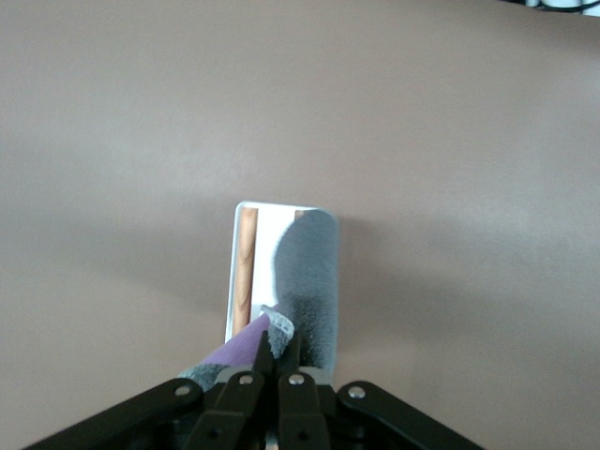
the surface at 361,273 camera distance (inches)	16.4
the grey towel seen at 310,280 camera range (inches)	8.3
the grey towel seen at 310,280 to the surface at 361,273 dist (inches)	8.4
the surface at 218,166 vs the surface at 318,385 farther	surface at 218,166
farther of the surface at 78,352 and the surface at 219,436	surface at 78,352
